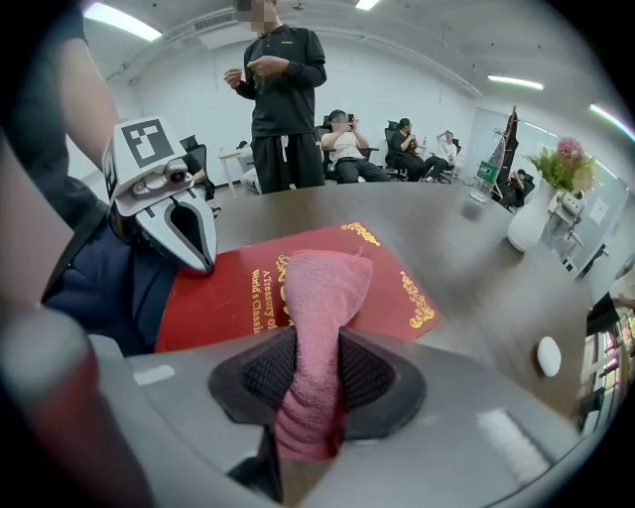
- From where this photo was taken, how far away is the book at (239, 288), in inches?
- Roughly 5.9 in
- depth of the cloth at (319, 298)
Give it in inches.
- Roughly 4.1 in
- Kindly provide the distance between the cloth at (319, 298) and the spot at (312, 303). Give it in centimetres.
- Roughly 0.7 cm
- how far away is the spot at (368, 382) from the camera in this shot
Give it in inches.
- Roughly 2.6 in
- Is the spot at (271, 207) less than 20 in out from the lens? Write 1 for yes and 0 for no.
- 1
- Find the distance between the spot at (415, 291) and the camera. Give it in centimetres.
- Roughly 13.0 cm
